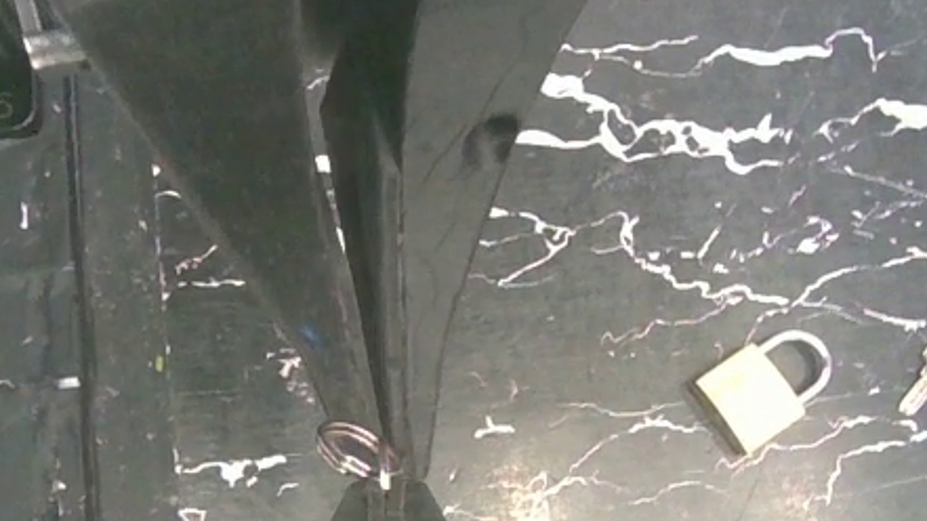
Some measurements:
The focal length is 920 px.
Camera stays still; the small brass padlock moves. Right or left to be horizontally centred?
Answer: left
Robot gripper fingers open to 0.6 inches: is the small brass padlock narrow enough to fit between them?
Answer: No.
